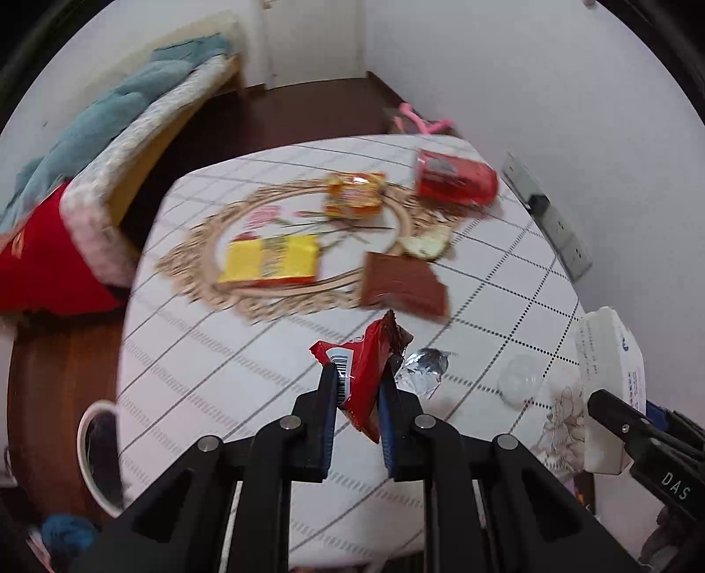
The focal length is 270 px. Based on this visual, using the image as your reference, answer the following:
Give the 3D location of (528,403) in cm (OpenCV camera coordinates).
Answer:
(16.6, 9.9, 20.6)

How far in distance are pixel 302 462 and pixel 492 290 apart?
0.27 metres

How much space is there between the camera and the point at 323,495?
17.5 centimetres

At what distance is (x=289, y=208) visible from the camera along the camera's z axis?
32.9 centimetres

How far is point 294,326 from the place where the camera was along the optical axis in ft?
0.82

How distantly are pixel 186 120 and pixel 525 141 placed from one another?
1.35 m

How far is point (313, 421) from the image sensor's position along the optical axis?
0.253ft

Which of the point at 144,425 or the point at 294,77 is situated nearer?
the point at 144,425

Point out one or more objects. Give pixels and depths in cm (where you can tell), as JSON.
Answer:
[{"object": "white checked tablecloth", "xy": [220, 362], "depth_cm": 23.0}, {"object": "silver foil scrap", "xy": [423, 368]}, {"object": "red snack wrapper", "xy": [364, 375], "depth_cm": 10.7}, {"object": "crushed red can", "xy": [456, 181], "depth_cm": 28.8}, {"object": "brown wrapper", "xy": [403, 287], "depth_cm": 25.2}, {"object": "clear plastic lid", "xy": [520, 379]}]

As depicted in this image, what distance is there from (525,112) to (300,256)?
30.00 inches

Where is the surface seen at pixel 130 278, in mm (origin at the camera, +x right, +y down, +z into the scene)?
(-648, -59, 578)

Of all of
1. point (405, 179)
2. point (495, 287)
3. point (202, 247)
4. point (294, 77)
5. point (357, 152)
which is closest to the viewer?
point (495, 287)

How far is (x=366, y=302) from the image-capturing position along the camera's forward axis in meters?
0.26

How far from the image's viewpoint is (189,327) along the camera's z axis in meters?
0.25

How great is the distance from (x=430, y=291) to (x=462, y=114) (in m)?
0.99

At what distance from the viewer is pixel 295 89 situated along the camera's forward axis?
1726mm

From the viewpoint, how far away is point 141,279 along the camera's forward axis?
27.9cm

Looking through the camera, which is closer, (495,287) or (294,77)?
(495,287)
